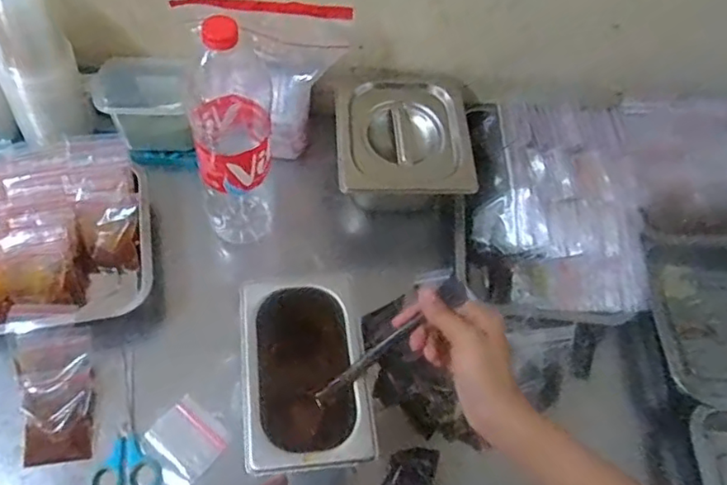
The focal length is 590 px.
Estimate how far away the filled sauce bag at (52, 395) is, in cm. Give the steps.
Edges: (46, 304), (65, 462)
True size ≈ 16.9 cm
Size in pixels = √((65 - 46)² + (462 - 304)²) = 159 px
Distance = focal length × true size / size in pixels = 590 × 16.9 / 159 = 62.7 cm
